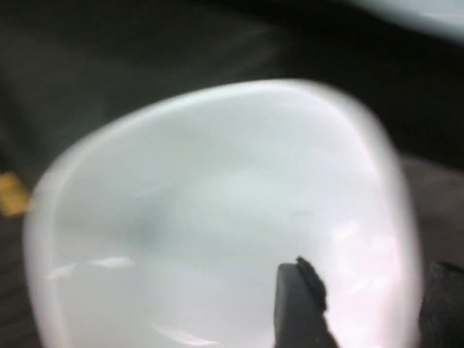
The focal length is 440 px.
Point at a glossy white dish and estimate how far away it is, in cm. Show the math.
Location: (238, 179)
Edges: (29, 214), (410, 214)
Apparent size = 410 - 29 = 381 px
Physical size ~ 15.9 cm
Distance from the camera = focal length * physical size / apparent size = 440 * 15.9 / 381 = 18.4 cm
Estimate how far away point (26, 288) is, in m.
0.197
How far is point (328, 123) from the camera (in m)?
0.172
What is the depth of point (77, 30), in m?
0.187
